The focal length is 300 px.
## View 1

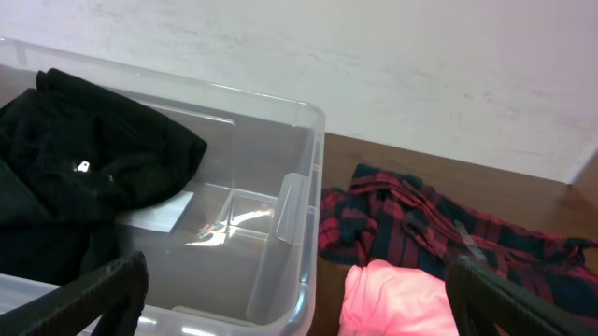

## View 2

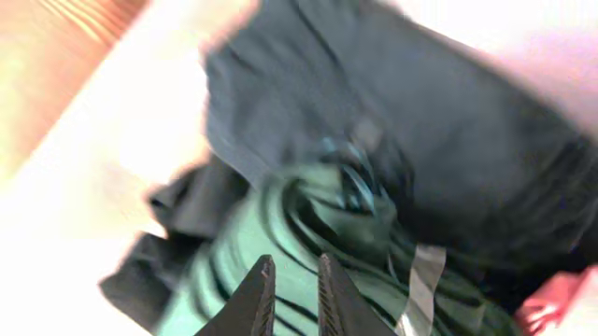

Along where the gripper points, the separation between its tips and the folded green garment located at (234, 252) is three centimetres.
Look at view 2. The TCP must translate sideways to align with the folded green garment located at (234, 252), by three centimetres left.
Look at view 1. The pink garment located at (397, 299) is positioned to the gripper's right.
